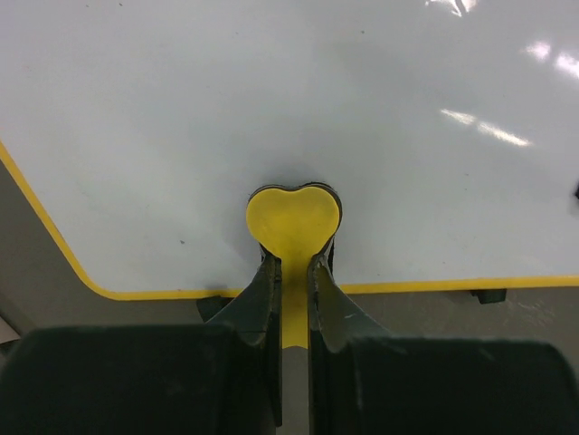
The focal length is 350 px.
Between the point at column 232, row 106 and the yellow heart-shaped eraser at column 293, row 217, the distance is 6.5 centimetres.
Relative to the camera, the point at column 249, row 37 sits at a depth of 15.5 centimetres.
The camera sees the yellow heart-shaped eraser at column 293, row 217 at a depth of 13.8 centimetres.
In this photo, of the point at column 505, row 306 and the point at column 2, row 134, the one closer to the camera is the point at column 2, row 134.
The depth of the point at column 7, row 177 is 25.3 centimetres.
